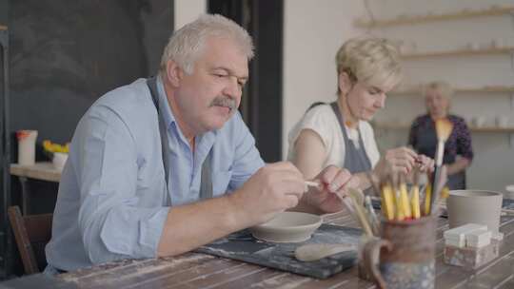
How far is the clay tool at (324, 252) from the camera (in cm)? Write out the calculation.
Edges: (294, 253), (356, 249)
Actual size across the view ≈ 12.7 cm
Apparent size = √((356 - 294)² + (253 - 249)²) = 62 px
Focal length ≈ 540 px
Depth = focal length × actual size / apparent size = 540 × 12.7 / 62 = 110.6 cm
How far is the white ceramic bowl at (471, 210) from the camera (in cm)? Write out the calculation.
Edges: (447, 208), (501, 208)
Actual size across the view ≈ 13.4 cm
Apparent size = 501 - 447 = 54 px
Depth = focal length × actual size / apparent size = 540 × 13.4 / 54 = 134.0 cm
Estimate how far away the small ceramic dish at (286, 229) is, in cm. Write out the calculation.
Edges: (249, 228), (318, 228)
Actual size across the view ≈ 15.7 cm
Apparent size = 318 - 249 = 69 px
Depth = focal length × actual size / apparent size = 540 × 15.7 / 69 = 122.9 cm
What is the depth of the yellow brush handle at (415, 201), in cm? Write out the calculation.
Edges: (414, 185), (416, 218)
Actual size across the view ≈ 5.3 cm
Apparent size = √((416 - 414)² + (218 - 185)²) = 33 px
Depth = focal length × actual size / apparent size = 540 × 5.3 / 33 = 86.7 cm
